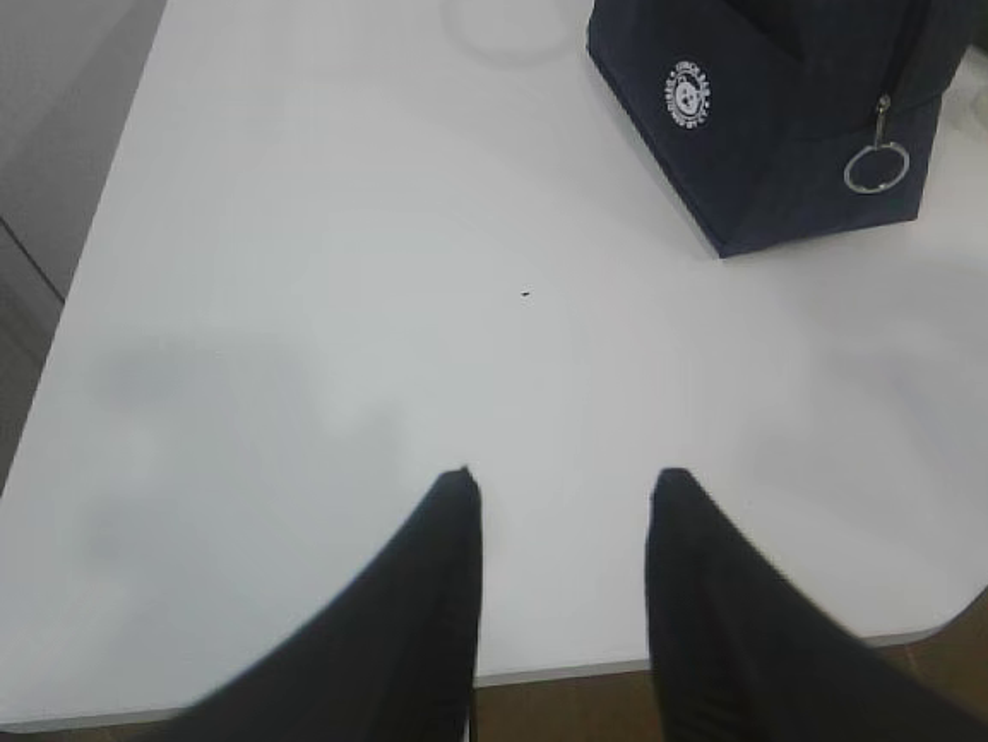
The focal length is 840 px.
With x growing to the right, is centre_x minus the bag at (778, 60)'s x greater than zero?
No

To get the white round logo more centred, should the arm rotate the camera a bit right?
Yes

If a spotlight crossed the photo starting at the right edge, would it light the white round logo after or before lighting the centre?
Before

